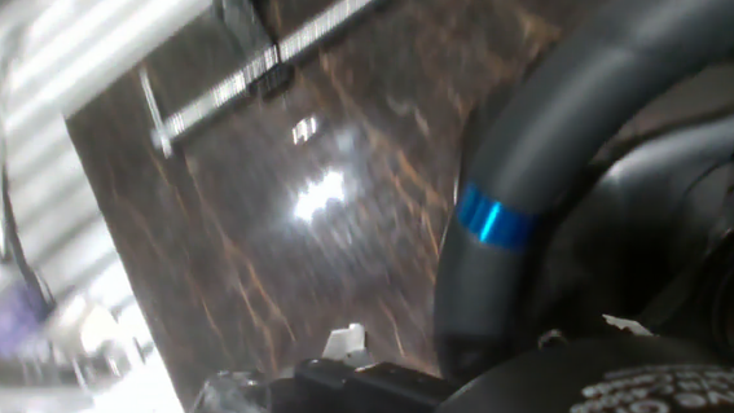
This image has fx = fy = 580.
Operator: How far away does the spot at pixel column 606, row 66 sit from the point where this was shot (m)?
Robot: About 0.155 meters from the camera.
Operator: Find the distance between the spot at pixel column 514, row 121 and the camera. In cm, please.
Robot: Somewhere near 16.7 centimeters.
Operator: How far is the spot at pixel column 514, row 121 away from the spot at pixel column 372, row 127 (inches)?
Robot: Approximately 12.2 inches.
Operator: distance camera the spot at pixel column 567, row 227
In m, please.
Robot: Depth: 0.257 meters.
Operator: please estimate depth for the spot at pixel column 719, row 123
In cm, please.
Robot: The depth is 24.7 centimeters.
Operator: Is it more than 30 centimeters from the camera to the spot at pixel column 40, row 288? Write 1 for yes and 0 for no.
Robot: 1
